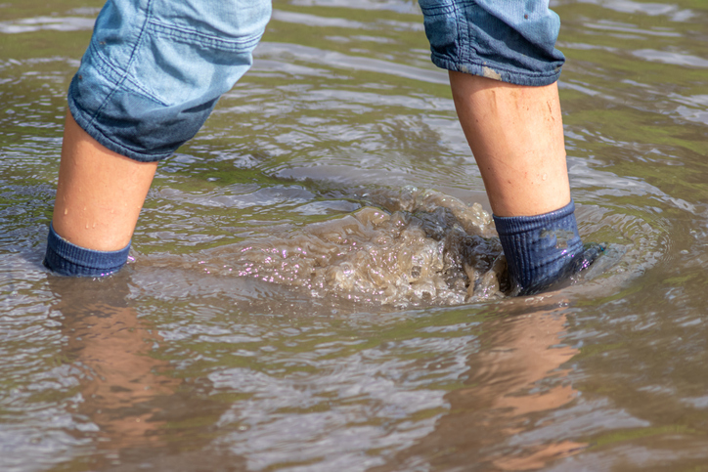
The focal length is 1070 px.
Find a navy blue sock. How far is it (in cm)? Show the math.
Pixel: (542, 248)
Endpoints: (504, 252), (599, 246)
Apparent span = √((599 − 504)² + (252 − 246)²) = 95 px
True span ≈ 9.5 cm
Distance from the camera = focal length × true span / apparent span = 1070 × 9.5 / 95 = 107.0 cm
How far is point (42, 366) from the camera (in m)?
0.90
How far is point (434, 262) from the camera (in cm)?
113.2
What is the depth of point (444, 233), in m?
1.17
